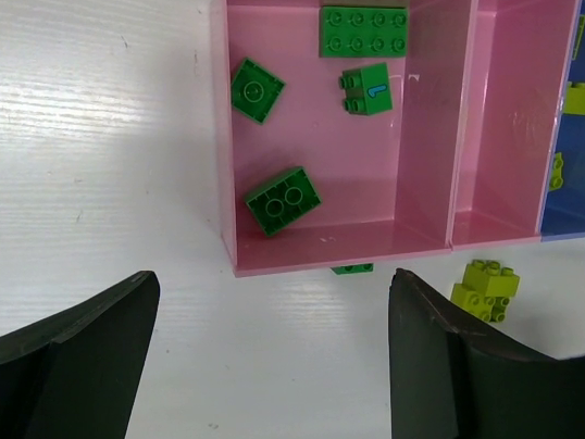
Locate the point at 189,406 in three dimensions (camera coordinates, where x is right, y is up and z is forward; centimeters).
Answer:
(-8.7, -15.9, 35.2)

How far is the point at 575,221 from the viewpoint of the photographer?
13.85 inches

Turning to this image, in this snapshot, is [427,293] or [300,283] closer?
[427,293]

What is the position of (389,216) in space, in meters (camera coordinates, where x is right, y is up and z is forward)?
(0.080, 0.002, 0.357)

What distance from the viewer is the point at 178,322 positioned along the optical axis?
0.330 meters

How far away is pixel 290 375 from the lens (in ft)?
1.219

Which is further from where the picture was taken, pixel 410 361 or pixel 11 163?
pixel 11 163

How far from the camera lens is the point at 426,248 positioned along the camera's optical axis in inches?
11.55

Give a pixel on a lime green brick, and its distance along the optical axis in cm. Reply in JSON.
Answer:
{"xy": [486, 288], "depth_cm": 37.2}

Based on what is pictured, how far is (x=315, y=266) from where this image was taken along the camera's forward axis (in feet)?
0.875

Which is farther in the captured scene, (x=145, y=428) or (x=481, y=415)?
(x=145, y=428)

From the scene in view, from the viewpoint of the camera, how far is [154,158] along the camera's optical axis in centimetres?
29.6

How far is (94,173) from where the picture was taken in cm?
28.7

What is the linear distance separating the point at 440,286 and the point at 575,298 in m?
0.163

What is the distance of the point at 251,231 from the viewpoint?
32.4 cm

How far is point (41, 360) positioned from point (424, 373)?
0.084 m

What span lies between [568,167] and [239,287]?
0.292m

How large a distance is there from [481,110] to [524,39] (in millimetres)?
58
